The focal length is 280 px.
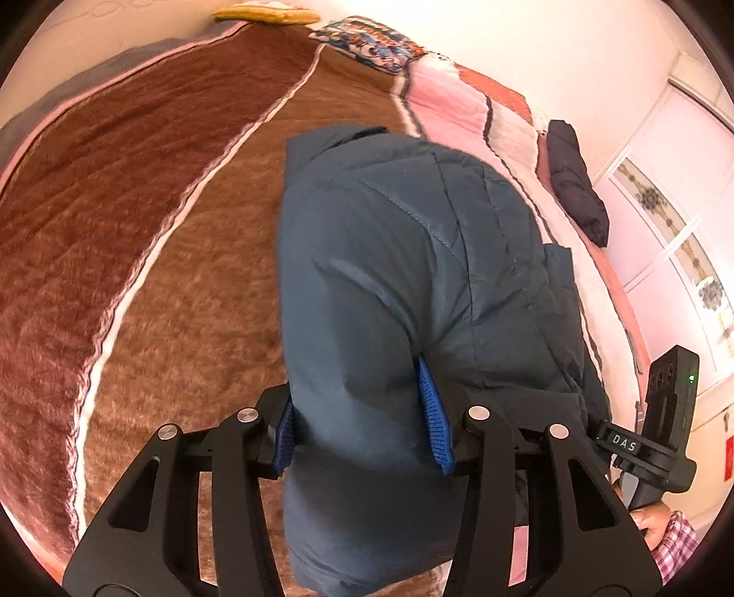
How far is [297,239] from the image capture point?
0.138 metres

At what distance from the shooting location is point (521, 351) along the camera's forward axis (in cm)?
12.5

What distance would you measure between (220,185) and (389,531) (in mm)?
310

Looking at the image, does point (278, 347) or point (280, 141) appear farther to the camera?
point (280, 141)

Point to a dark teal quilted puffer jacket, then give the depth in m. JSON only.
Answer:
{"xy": [413, 257], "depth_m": 0.131}

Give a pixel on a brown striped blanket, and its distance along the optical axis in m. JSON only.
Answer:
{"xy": [152, 239], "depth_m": 0.190}

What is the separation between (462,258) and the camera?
135 millimetres

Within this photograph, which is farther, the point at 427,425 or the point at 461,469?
the point at 427,425

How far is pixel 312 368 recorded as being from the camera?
10.7 cm

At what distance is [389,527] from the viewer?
0.083m

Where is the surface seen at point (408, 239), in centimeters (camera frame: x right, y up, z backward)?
(2.2, 2.7, -13.4)

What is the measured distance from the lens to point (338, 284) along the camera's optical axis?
0.392 feet

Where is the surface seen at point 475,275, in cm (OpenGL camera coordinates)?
(5.7, 1.0, -13.4)

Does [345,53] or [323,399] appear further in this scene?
[345,53]

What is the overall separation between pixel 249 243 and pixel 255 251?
1.0 centimetres

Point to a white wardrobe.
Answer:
[678,230]

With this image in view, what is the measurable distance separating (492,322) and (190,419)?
0.186 meters

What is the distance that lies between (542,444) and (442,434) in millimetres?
33

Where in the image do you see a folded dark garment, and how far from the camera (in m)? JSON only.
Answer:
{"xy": [575, 183], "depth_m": 0.829}

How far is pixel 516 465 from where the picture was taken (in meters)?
0.062

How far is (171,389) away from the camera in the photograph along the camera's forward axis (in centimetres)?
14.4
